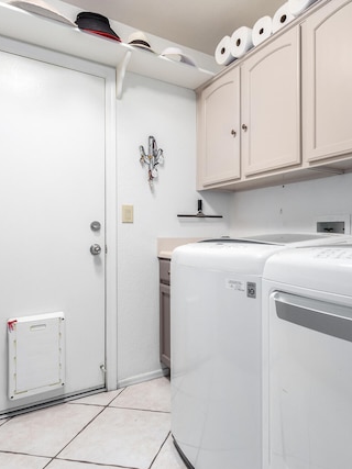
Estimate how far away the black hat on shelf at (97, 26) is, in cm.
171.3
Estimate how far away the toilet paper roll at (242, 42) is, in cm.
183.5
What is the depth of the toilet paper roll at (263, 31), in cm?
171.5
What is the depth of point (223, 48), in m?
1.954
